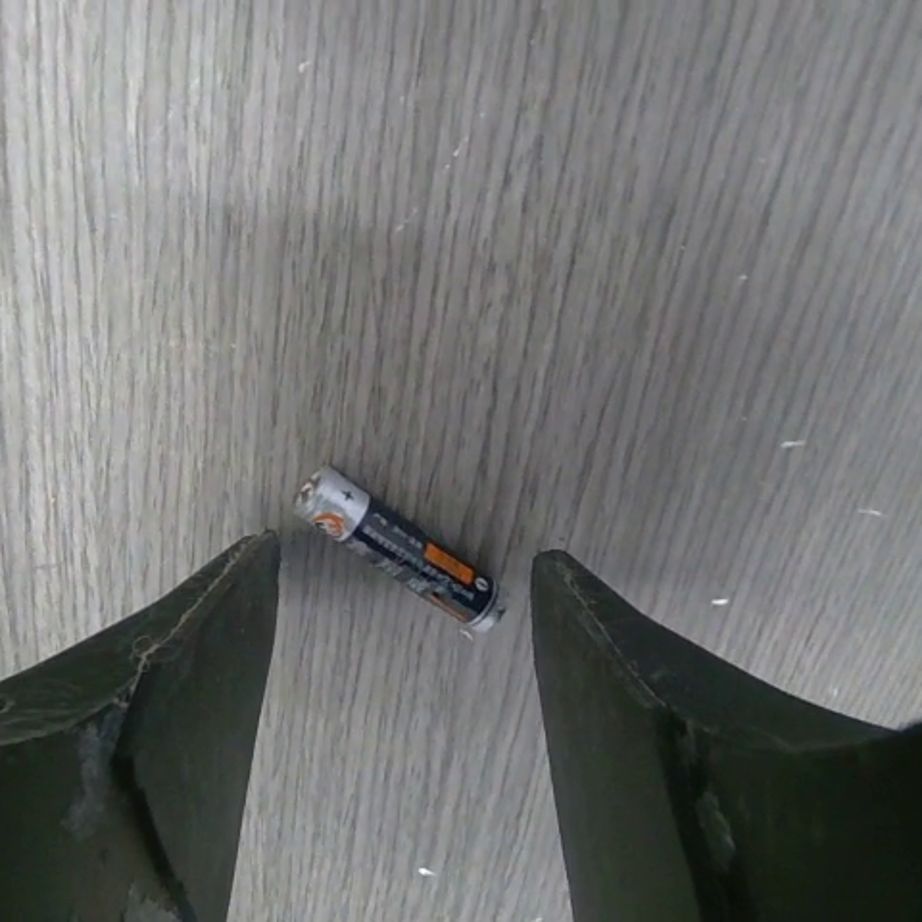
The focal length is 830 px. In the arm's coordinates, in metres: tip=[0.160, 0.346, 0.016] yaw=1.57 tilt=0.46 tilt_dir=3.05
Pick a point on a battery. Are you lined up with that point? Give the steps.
Battery: pixel (337, 504)
Going straight down, the gripper lands at: (400, 557)
Gap right in the image ~ -0.011 m
Gap up in the image ~ 0.010 m
Image right, in the arm's axes = (cos(yaw), sin(yaw)) = (cos(1.57), sin(1.57)) = (0.001, 1.000)
Image up, in the arm's axes = (-sin(yaw), cos(yaw)) = (-1.000, 0.001)
Move = gap right * image right + gap up * image up = -0.011 * (0.001, 1.000) + 0.010 * (-1.000, 0.001) = (-0.010, -0.011) m
Target = tip + move = (0.160, 0.346) + (-0.010, -0.011) = (0.150, 0.335) m
Length of the move = sqrt((-0.010)**2 + (-0.011)**2) = 0.015 m
Lined up (within 0.02 m)? 0.015 < 0.02, so yes
